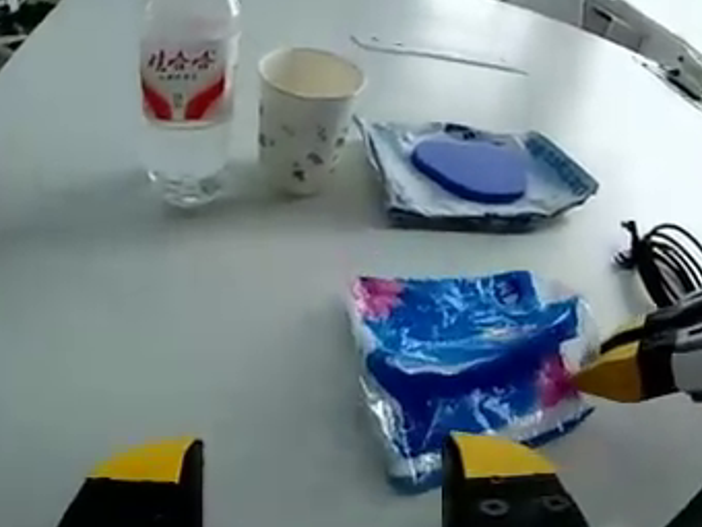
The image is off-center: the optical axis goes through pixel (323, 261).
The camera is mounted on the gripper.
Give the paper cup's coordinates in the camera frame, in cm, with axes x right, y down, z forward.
(-0.7, -7.6, 23.5)
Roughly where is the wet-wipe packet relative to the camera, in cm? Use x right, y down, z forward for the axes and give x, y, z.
(12.1, -6.5, 33.3)
